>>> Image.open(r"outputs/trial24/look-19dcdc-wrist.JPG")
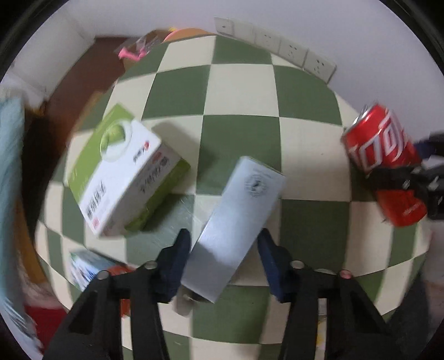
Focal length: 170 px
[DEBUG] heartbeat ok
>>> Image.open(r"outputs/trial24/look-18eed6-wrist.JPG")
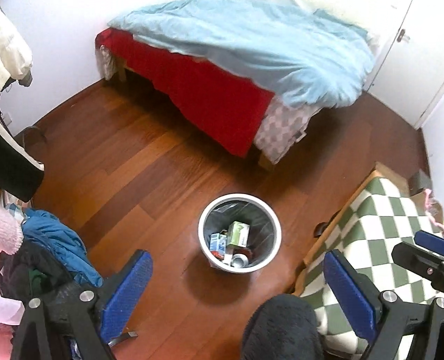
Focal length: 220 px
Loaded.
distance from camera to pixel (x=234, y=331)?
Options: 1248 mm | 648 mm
648 mm
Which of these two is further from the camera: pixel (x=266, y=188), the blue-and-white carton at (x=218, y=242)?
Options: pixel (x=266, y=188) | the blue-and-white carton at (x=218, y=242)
pixel (x=266, y=188)
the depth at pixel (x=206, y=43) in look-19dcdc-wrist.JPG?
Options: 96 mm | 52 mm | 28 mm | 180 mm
180 mm
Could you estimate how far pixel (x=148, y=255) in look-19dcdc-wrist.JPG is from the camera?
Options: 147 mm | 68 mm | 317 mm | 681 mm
147 mm
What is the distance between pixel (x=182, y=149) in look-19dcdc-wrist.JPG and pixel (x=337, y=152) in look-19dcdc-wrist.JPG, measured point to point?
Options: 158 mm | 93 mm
158 mm
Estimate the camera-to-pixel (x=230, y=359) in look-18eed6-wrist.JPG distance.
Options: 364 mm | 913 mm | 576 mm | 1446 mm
576 mm
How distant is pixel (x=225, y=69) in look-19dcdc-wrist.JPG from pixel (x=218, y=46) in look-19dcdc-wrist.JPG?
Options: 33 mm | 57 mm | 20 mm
57 mm
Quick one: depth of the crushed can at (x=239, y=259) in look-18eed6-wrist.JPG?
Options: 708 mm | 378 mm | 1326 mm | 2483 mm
708 mm
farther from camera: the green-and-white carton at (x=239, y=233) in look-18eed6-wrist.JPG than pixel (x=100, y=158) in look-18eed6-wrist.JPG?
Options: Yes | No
No
